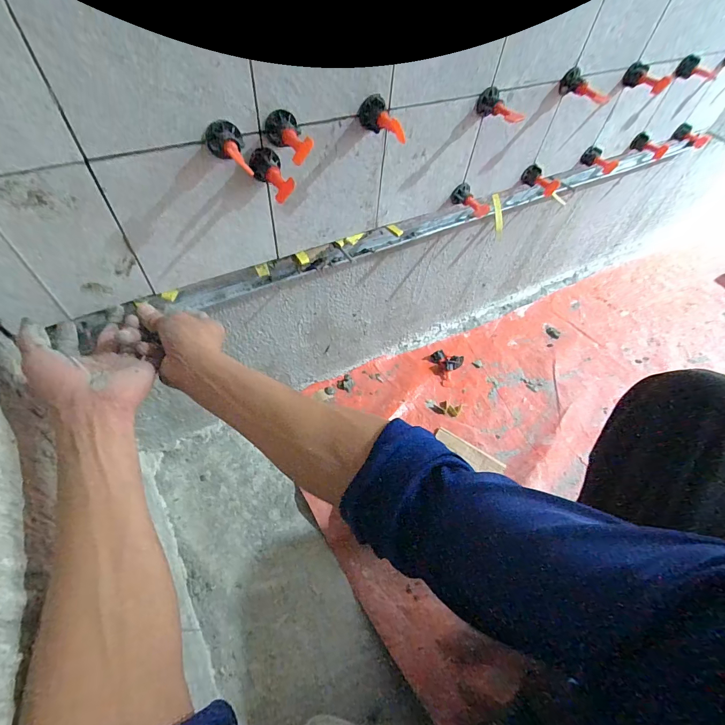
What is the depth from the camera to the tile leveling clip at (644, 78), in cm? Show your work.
Edges: (625, 71), (665, 88)
Physical span parallel to the image plane ≈ 7.0 cm
Apparent span = √((665 - 625)² + (88 - 71)²) = 43 px
Focal length ≈ 370 px
Depth = focal length · physical span / apparent span = 370 · 7.0 / 43 = 60.2 cm
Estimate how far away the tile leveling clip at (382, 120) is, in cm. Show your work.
Edges: (370, 95), (403, 144)
Physical span parallel to the image plane ≈ 6.4 cm
Apparent span = √((403 - 370)² + (144 - 95)²) = 59 px
Depth = focal length · physical span / apparent span = 370 · 6.4 / 59 = 40.1 cm
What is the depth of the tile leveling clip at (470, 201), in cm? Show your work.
Edges: (455, 187), (483, 216)
Physical span parallel to the image plane ≈ 6.2 cm
Apparent span = √((483 - 455)² + (216 - 187)²) = 40 px
Depth = focal length · physical span / apparent span = 370 · 6.2 / 40 = 57.4 cm
